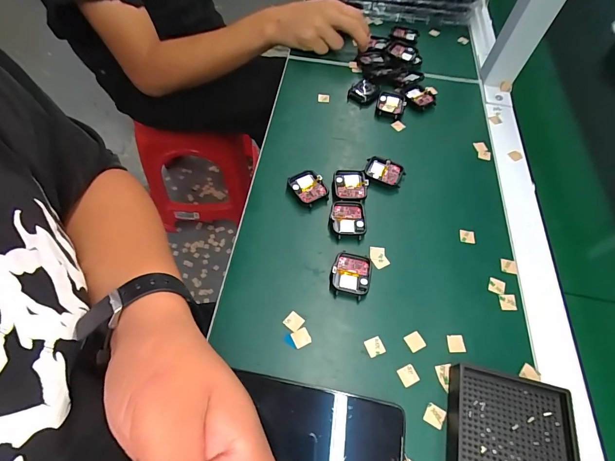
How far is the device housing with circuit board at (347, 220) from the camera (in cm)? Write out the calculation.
Edge pixels: (340, 200), (340, 239)
Actual size ≈ 4.3 cm
Apparent size = 239 - 200 = 39 px
Focal length ≈ 350 px
Depth = focal length * actual size / apparent size = 350 * 4.3 / 39 = 38.6 cm
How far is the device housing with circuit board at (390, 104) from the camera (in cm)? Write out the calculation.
Edge pixels: (376, 101), (404, 109)
Actual size ≈ 4.1 cm
Apparent size = sqrt((404 - 376)^2 + (109 - 101)^2) = 29 px
Depth = focal length * actual size / apparent size = 350 * 4.1 / 29 = 49.5 cm
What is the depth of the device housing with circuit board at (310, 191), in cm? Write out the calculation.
Edge pixels: (289, 190), (321, 175)
Actual size ≈ 4.0 cm
Apparent size = sqrt((321 - 289)^2 + (190 - 175)^2) = 35 px
Depth = focal length * actual size / apparent size = 350 * 4.0 / 35 = 40.0 cm
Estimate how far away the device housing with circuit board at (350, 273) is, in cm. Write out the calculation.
Edge pixels: (358, 255), (358, 301)
Actual size ≈ 4.7 cm
Apparent size = 301 - 255 = 46 px
Depth = focal length * actual size / apparent size = 350 * 4.7 / 46 = 35.8 cm
